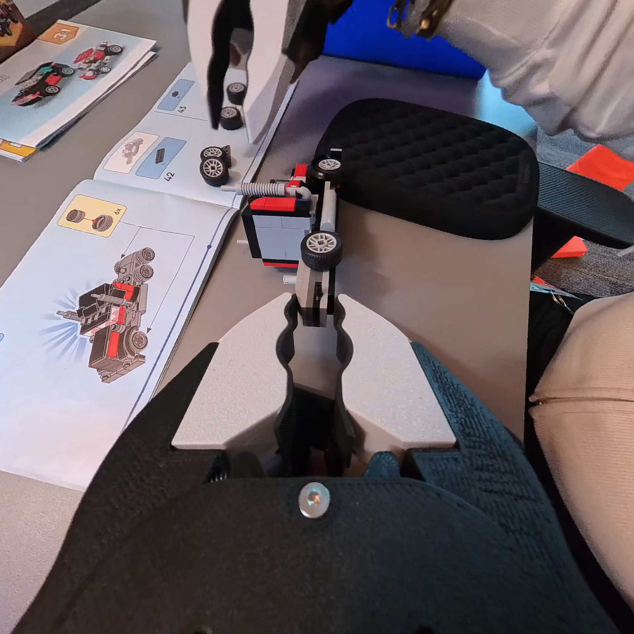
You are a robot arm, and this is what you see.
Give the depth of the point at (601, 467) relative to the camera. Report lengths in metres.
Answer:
roughly 0.172 m
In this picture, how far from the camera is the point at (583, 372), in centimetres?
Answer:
roughly 20.3 cm
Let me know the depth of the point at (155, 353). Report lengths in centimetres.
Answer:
roughly 16.3 cm
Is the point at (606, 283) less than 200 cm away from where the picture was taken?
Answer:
yep
